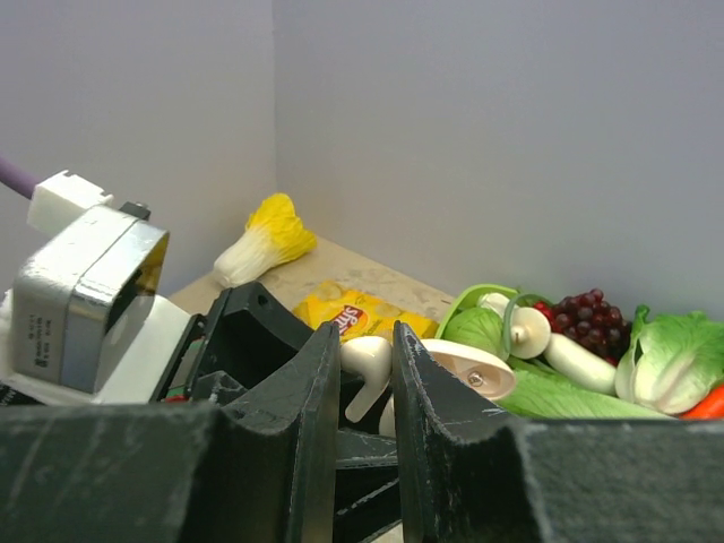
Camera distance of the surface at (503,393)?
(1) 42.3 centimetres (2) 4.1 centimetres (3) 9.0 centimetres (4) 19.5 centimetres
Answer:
4
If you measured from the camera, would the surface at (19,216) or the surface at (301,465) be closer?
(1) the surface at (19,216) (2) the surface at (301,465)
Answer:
2
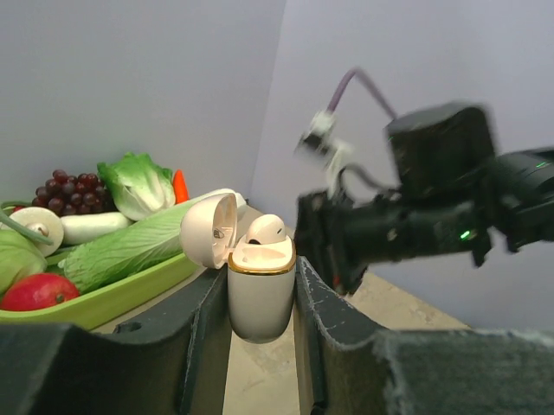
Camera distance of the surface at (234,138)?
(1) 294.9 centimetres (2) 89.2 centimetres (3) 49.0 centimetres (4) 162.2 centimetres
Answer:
2
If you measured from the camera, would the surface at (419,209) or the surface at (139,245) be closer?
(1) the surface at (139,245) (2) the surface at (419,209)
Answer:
2
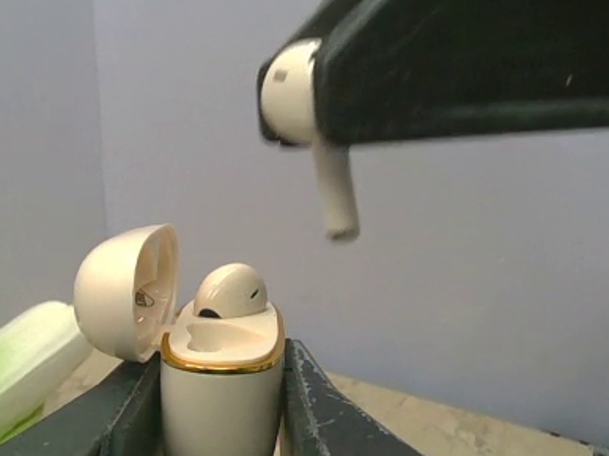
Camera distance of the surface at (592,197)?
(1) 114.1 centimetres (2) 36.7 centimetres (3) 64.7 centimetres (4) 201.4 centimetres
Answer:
3
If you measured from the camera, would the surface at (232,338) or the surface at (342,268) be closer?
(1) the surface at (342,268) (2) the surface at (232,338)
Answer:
2
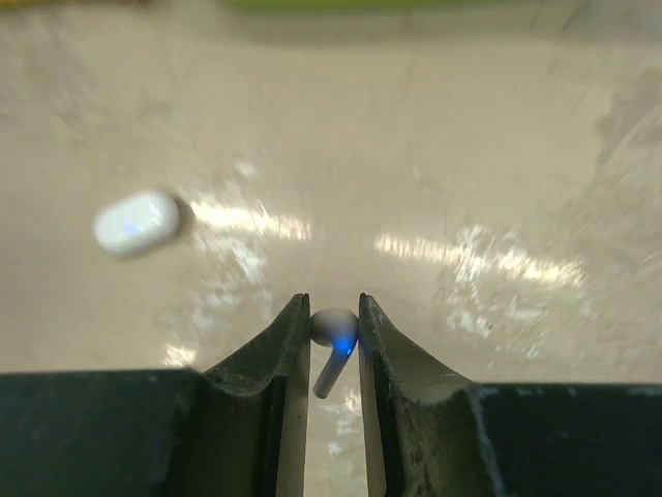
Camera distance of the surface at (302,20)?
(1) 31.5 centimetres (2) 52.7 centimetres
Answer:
1
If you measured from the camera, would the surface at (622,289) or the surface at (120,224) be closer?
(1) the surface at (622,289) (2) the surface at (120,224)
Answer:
1
